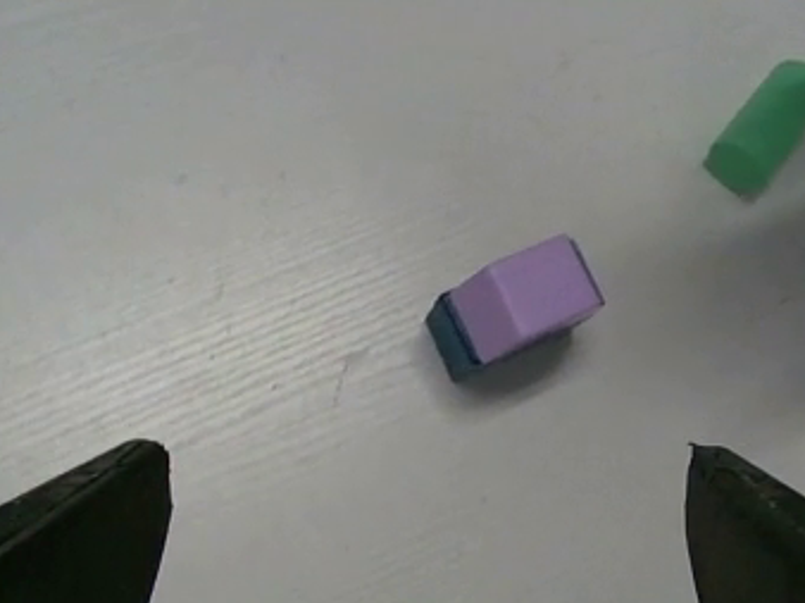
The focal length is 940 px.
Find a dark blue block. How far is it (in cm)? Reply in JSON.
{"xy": [444, 325], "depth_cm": 36.3}
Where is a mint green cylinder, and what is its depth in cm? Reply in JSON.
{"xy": [768, 129], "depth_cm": 42.0}
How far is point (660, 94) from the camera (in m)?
0.441
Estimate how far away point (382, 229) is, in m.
0.396
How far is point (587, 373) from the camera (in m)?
0.403
